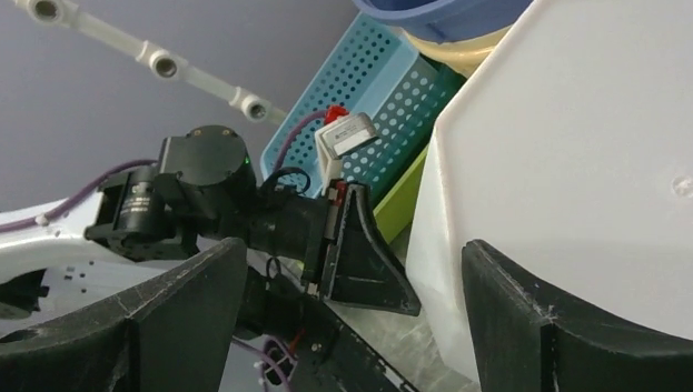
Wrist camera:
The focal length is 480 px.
What margin of depth does the point at 90,127 have over the point at 176,189? Answer in a sentence.
Measured from the camera, the point at 90,127 sits behind the point at 176,189 by 43.0cm.

What's the camera depth reading for the point at 12,91? Answer in a sentence.
The photo places the point at 12,91 at a depth of 74.2cm.

Which is the far one, the point at 135,110 or the point at 666,166? Answer in a sentence.
Of the point at 135,110 and the point at 666,166, the more remote from the camera is the point at 135,110.

Of the point at 162,78 and the point at 127,304, which has the smaller depth? Answer in a sentence.
Of the point at 127,304 and the point at 162,78, the one nearer the lens is the point at 127,304.

Based on this photo, what's the distance between the point at 12,91 and the point at 176,189? Answer in a sentence.
The segment joining the point at 12,91 and the point at 176,189 has a length of 54.3cm.

Between the point at 666,166 and the point at 135,110, how far is it? Answer in a sentence.
A string stretched from the point at 135,110 to the point at 666,166 would measure 82.5cm.

